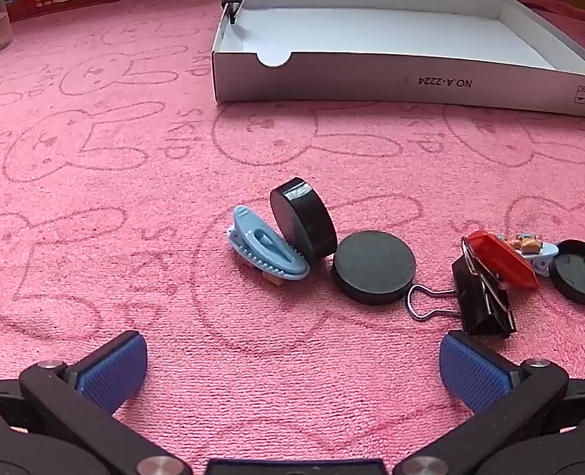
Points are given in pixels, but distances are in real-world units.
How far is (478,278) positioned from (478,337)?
2.4cm

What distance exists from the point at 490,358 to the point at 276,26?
361 mm

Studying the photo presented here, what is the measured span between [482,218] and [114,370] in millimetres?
175

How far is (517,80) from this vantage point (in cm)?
26.8

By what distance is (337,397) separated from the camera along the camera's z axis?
14.6 cm

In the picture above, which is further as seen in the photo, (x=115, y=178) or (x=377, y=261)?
(x=115, y=178)

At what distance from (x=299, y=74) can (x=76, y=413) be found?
240 millimetres

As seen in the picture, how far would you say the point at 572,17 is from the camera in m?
0.507

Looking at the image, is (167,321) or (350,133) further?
(350,133)

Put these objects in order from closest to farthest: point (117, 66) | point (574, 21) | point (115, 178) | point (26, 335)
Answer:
point (26, 335), point (115, 178), point (117, 66), point (574, 21)

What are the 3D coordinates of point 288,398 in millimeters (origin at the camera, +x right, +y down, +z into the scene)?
(-1, 54, 146)

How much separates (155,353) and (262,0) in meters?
0.402

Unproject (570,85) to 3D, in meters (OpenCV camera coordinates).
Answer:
(0.201, -0.109, 0.268)

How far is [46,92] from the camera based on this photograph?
0.313 metres

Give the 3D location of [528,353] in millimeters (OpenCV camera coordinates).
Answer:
(92, 46, 156)

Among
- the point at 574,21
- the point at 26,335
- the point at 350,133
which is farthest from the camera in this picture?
the point at 574,21

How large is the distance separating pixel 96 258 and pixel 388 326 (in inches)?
5.03

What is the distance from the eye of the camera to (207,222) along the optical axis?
0.205 m

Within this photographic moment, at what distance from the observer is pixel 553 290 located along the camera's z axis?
0.176m

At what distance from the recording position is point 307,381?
15.1 cm

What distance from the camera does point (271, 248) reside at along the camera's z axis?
177 millimetres

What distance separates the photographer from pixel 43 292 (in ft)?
0.572
